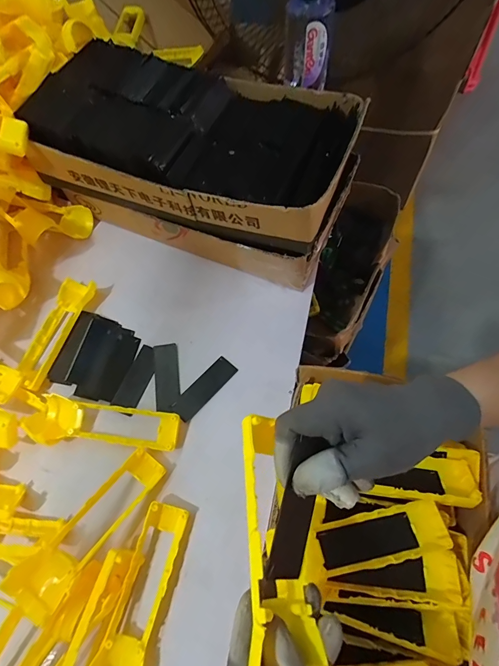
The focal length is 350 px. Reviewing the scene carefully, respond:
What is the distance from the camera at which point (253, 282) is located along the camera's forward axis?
50.8 cm

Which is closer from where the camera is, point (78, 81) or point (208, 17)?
point (78, 81)

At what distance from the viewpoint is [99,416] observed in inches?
16.76

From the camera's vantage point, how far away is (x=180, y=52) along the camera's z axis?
695 millimetres

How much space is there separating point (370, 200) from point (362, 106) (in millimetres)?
374

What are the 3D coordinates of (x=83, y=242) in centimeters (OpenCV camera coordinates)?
(-26.0, -14.2, 54.7)

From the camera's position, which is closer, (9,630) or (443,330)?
(9,630)

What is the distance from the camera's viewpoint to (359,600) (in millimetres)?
306

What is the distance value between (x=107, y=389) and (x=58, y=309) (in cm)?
14.4

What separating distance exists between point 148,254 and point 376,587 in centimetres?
48.7

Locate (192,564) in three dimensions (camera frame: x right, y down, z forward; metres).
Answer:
(-0.060, 0.242, 0.358)

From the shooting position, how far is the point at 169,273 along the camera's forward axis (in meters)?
0.517

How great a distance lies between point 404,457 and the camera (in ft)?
0.742

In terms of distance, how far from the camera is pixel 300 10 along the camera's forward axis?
1.452ft

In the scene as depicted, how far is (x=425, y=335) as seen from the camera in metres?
1.374

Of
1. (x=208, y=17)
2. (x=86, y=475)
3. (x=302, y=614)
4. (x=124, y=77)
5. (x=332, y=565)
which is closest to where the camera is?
(x=302, y=614)

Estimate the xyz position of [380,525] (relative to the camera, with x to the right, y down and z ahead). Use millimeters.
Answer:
(124, 182, 327)

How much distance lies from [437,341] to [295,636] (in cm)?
135.8

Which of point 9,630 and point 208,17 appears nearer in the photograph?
point 9,630

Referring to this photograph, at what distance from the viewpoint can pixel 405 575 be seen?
321 millimetres

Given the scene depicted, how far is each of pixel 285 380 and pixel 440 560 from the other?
0.779 feet

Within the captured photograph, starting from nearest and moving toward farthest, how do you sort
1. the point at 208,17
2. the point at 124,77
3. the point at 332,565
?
1. the point at 332,565
2. the point at 124,77
3. the point at 208,17

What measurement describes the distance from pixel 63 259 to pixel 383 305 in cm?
102.4
